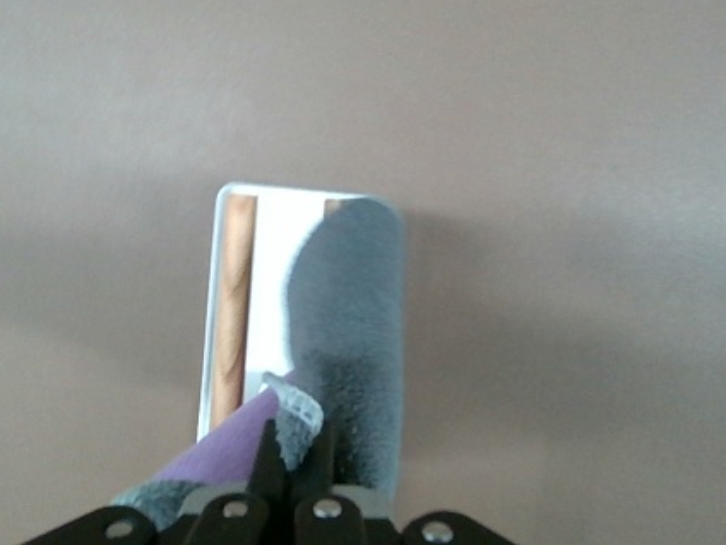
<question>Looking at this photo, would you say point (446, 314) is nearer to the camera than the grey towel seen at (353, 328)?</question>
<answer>no</answer>
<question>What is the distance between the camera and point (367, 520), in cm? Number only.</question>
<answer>13</answer>
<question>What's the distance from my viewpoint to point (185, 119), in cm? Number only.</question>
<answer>40</answer>
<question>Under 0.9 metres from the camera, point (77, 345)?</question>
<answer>yes</answer>
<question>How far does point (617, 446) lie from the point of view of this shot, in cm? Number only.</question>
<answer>43</answer>
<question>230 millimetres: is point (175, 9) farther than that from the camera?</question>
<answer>yes</answer>
